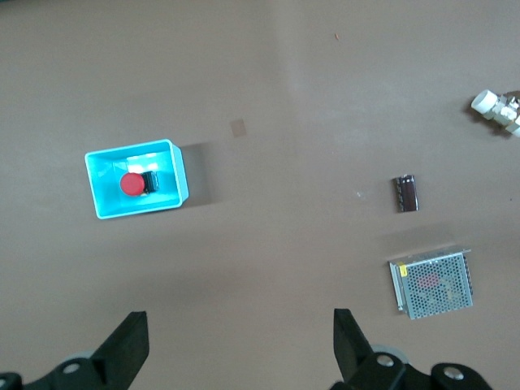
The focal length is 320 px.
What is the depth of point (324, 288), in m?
0.58
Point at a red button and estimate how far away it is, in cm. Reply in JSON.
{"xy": [132, 182], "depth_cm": 49.7}
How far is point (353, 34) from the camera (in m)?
0.54
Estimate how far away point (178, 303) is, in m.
0.59
